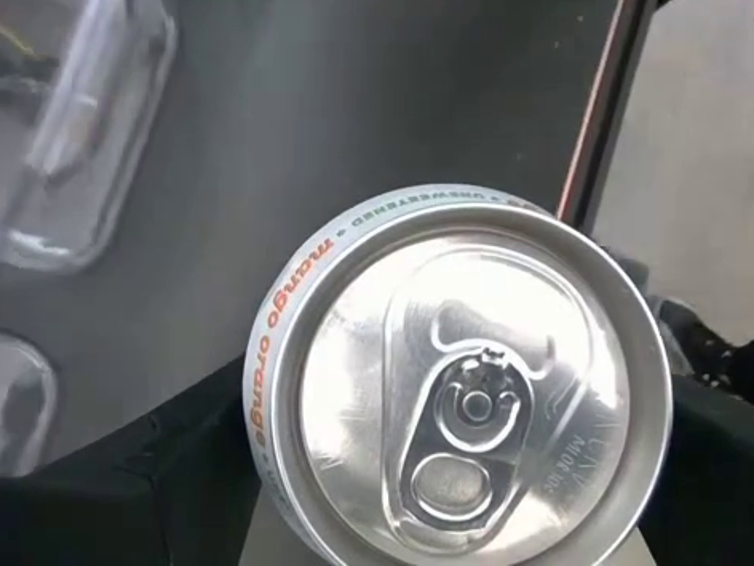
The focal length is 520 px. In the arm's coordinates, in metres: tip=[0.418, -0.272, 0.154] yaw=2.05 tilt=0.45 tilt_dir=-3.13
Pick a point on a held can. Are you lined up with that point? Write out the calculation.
Held can: pixel (460, 384)
Spot straight below the gripper: (430, 374)
Offset right in the picture ~ -0.008 m (as if seen from straight overhead; perspective puts the point's pixel right of the landing spot)
Offset up in the picture ~ 0.003 m
Picture right, in the arm's axes = (cos(yaw), sin(yaw)) = (cos(2.05), sin(2.05)) = (-0.461, 0.887)
Picture up, in the arm's axes = (-sin(yaw), cos(yaw)) = (-0.887, -0.461)
Move = offset right * picture right + offset up * picture up = -0.008 * (-0.461, 0.887) + 0.003 * (-0.887, -0.461) = (0.001, -0.008) m
New position = tip + move = (0.418, -0.272) + (0.001, -0.008) = (0.419, -0.280) m
Distance to move = sqrt(0.001**2 + (-0.008)**2) = 0.008 m
Lined up (within 0.02 m)? 0.008 < 0.02, so yes
